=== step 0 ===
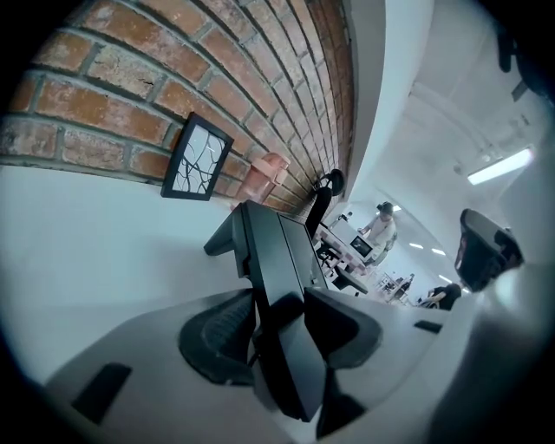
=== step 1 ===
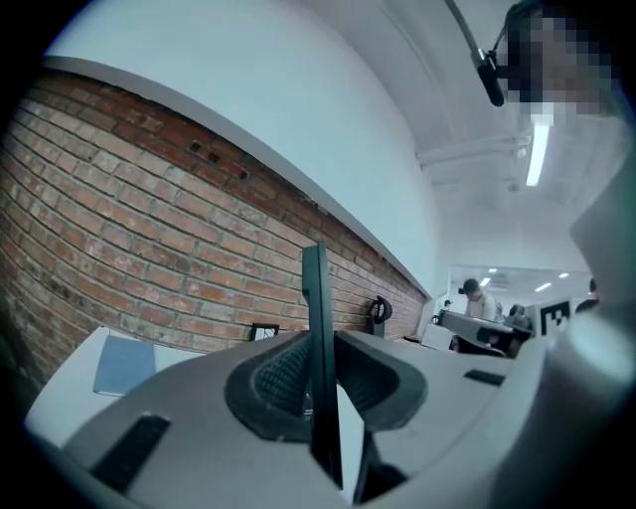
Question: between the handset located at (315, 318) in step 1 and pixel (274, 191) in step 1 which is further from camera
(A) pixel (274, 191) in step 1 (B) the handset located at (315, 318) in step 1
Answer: (A) pixel (274, 191) in step 1

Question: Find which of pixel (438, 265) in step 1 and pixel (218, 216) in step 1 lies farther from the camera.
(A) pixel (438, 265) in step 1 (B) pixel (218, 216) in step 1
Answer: (A) pixel (438, 265) in step 1

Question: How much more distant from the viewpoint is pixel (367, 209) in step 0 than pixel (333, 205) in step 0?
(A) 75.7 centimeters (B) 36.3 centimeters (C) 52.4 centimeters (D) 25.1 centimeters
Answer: (C) 52.4 centimeters

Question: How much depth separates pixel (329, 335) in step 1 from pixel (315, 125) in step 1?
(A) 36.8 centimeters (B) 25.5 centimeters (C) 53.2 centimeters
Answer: (A) 36.8 centimeters

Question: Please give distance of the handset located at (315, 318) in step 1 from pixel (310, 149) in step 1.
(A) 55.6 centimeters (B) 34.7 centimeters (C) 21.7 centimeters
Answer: (A) 55.6 centimeters

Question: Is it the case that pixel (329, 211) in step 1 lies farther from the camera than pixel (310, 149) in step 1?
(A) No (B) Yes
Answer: (B) Yes

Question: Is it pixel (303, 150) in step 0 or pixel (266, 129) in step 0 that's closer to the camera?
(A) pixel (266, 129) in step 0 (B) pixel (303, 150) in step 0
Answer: (A) pixel (266, 129) in step 0

